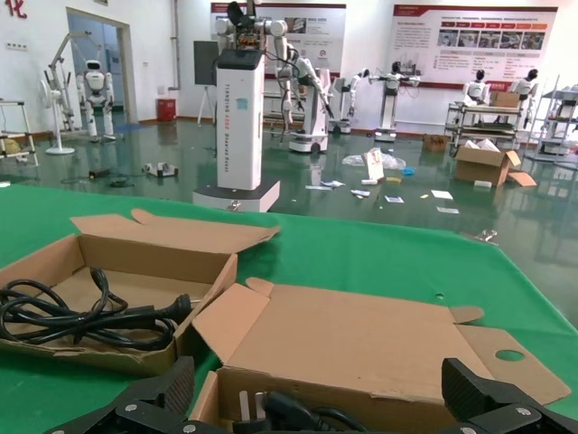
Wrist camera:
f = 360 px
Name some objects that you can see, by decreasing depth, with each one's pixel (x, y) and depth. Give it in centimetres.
red box: [166, 108]; 691.0 cm
white humanoid robot: [342, 125]; 687.7 cm
white humanoid robot: [386, 131]; 673.4 cm
wall poster board: [316, 31]; 655.8 cm
wall poster board: [446, 46]; 621.2 cm
white humanoid robot: [477, 91]; 585.7 cm
white humanoid robot: [313, 136]; 563.8 cm
white humanoid robot: [526, 88]; 551.3 cm
white humanoid robot: [100, 85]; 547.9 cm
clear plastic bag: [349, 160]; 521.0 cm
white standing fan: [49, 97]; 511.0 cm
clear plastic bag: [388, 161]; 479.3 cm
open cardboard box: [472, 165]; 447.7 cm
white mobile robot: [240, 63]; 238.4 cm
open cardboard box: [148, 259]; 51.2 cm
black power cable: [56, 320]; 36.5 cm
open cardboard box: [377, 361]; 33.0 cm
black power cable: [284, 411]; 25.7 cm

